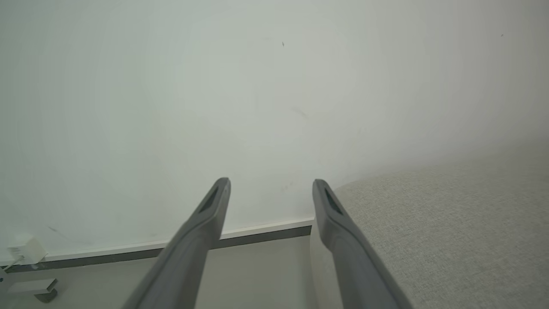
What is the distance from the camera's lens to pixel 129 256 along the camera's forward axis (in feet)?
2.347

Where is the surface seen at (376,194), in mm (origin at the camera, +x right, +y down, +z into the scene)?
(160, 62, 323)

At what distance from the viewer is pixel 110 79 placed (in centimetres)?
48.5

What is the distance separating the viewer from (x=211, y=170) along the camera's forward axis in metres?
0.599

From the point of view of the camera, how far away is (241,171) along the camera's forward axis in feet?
1.984

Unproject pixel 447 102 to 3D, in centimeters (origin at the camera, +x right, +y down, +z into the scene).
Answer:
(47.1, -14.1, 54.8)

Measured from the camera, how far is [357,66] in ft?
1.644

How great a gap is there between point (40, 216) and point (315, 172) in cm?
89.4

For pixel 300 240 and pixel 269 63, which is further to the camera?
pixel 300 240

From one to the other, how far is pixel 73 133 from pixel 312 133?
0.637 m

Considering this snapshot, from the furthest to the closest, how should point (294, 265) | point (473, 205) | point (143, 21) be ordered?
point (294, 265), point (143, 21), point (473, 205)

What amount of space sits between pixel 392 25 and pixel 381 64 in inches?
3.37

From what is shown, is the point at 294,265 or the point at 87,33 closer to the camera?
the point at 87,33

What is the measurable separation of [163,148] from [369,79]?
0.568 metres

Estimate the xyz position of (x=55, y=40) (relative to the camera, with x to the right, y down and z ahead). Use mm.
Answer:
(-496, -260, 443)

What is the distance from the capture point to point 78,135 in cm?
53.6

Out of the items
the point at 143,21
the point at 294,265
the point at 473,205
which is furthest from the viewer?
the point at 294,265

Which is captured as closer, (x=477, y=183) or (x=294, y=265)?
(x=477, y=183)

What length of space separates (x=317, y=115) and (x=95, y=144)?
23.51 inches

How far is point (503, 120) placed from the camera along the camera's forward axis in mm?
575

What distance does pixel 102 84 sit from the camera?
1.602 feet

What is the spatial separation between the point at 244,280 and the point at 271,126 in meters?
0.440

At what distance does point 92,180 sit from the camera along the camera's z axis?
592mm
